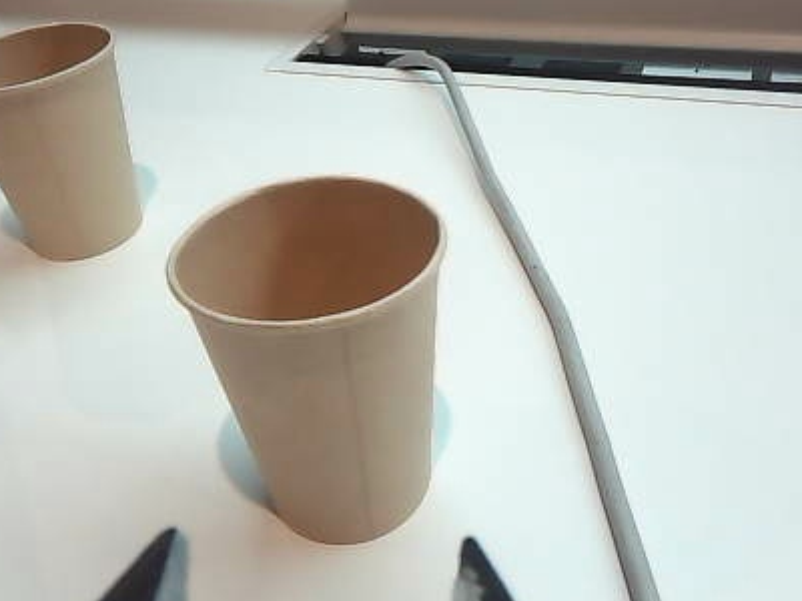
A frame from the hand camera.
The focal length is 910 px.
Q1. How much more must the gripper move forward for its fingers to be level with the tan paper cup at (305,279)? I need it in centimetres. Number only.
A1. 17.3

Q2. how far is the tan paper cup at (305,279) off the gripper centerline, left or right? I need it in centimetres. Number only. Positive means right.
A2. -2.5

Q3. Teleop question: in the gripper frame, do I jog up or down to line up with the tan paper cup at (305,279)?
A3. down

